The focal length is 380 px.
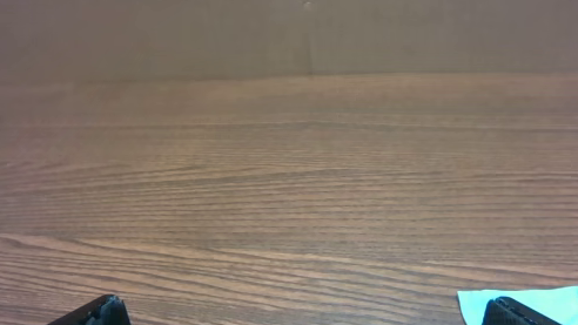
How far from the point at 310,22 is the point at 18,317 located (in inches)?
19.30

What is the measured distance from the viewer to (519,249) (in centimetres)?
29.0

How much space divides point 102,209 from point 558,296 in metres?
0.407

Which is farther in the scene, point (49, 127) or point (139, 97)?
point (139, 97)

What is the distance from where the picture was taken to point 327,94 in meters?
0.558

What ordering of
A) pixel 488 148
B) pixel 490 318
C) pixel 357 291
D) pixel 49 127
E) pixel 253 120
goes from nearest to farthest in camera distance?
pixel 490 318 → pixel 357 291 → pixel 488 148 → pixel 253 120 → pixel 49 127

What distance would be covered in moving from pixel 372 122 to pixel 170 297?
30.8 cm

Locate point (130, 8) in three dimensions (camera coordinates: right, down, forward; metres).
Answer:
(-0.247, -0.241, 0.614)

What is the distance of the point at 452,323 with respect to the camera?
248 mm

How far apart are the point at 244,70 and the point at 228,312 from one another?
1.461 ft

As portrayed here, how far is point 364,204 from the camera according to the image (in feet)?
1.165

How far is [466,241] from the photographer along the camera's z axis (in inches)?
11.96

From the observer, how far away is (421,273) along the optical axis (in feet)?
0.932

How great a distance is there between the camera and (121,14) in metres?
0.624

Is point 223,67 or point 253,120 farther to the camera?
point 223,67

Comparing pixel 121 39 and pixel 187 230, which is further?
pixel 121 39

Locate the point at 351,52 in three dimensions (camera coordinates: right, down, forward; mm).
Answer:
(96, -168, 583)

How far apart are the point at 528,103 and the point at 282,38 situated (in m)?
0.355

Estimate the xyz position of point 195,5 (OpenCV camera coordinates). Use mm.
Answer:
(-141, -238, 591)

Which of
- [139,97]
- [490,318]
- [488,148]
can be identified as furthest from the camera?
[139,97]

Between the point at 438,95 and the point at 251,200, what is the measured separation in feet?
0.997

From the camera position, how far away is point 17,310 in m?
0.304

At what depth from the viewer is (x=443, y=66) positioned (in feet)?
1.855
